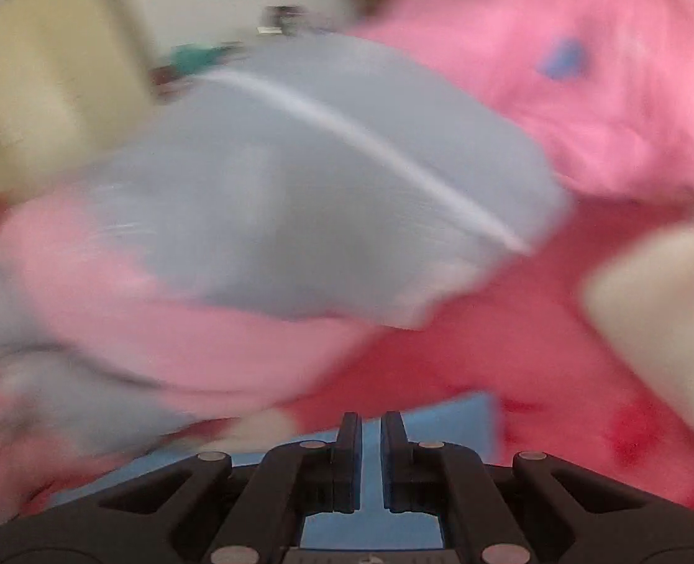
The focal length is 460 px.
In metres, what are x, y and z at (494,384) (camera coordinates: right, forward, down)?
(0.106, 0.317, 0.073)

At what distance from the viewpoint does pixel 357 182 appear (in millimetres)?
319

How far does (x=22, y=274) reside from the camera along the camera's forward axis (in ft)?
1.30

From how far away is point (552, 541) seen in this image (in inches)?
2.42

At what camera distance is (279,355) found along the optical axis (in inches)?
15.07

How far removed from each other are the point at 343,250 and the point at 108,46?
1853 mm

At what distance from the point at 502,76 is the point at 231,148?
8.46 inches

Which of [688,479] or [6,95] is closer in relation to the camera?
[688,479]

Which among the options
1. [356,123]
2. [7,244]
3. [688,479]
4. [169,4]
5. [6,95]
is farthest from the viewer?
[169,4]

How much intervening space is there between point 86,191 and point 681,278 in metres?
0.45

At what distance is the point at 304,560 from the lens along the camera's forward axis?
0.06m

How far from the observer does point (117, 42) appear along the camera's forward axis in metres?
1.57

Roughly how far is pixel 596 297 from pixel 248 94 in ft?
0.97

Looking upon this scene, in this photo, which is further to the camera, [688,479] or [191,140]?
[191,140]

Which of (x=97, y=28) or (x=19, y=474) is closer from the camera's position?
(x=19, y=474)

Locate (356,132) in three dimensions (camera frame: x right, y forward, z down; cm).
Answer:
(0.6, 31.0, -10.3)

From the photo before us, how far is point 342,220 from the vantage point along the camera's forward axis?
32.5 cm

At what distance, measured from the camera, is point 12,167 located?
5.360ft

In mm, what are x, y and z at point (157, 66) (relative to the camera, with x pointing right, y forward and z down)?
(-906, 1919, -1035)

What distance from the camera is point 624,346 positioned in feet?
0.91

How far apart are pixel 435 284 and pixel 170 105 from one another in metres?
0.26

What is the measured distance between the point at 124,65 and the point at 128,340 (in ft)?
5.74

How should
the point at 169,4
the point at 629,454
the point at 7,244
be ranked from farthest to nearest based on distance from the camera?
1. the point at 169,4
2. the point at 7,244
3. the point at 629,454
